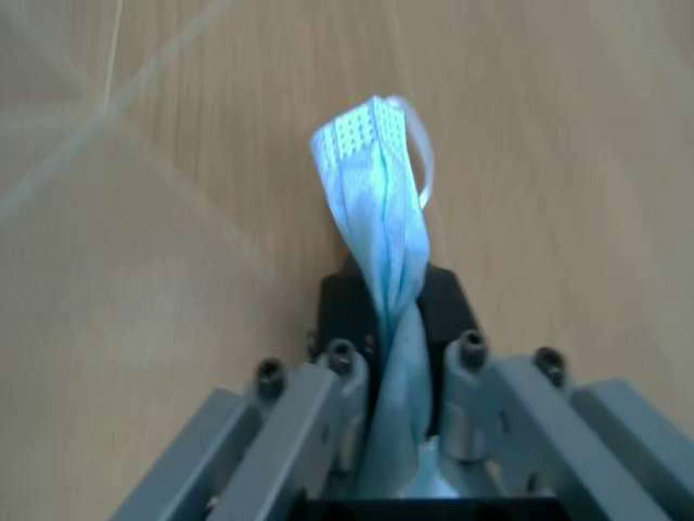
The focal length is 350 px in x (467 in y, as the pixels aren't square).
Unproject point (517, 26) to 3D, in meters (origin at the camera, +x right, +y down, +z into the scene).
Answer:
(0.099, -0.100, 0.194)

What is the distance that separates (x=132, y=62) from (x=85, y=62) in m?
0.024

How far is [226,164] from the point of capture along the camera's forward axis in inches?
6.29

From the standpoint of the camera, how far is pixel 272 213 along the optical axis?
0.153 metres

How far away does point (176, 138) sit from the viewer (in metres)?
0.164

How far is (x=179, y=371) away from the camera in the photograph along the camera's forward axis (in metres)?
0.130

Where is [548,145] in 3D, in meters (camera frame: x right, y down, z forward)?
(0.100, -0.043, 0.168)

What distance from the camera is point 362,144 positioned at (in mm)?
120

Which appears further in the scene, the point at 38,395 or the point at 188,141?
the point at 188,141

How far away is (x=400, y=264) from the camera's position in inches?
4.43

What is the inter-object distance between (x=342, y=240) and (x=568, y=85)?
0.139 metres

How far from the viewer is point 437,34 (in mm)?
190

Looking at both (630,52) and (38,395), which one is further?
(630,52)

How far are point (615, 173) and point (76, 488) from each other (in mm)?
243

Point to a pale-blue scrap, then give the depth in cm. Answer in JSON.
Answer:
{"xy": [378, 207], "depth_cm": 11.5}

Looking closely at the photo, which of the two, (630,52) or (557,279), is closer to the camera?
(557,279)

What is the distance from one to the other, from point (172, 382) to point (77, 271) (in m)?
0.056

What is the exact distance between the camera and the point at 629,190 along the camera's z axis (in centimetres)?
16.1
